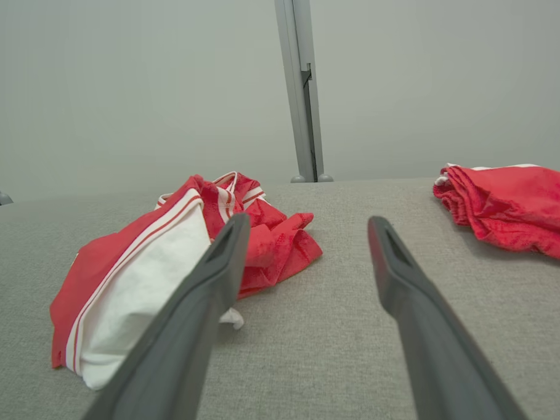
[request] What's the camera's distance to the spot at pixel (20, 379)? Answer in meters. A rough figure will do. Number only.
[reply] 0.24
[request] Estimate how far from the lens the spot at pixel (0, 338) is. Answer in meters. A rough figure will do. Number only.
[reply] 0.28
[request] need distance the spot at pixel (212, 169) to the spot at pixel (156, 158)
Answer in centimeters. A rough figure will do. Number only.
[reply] 15
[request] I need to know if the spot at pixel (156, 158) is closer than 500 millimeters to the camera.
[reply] no
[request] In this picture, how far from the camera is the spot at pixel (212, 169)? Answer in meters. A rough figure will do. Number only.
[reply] 0.80
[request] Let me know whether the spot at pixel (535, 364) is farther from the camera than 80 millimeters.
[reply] yes
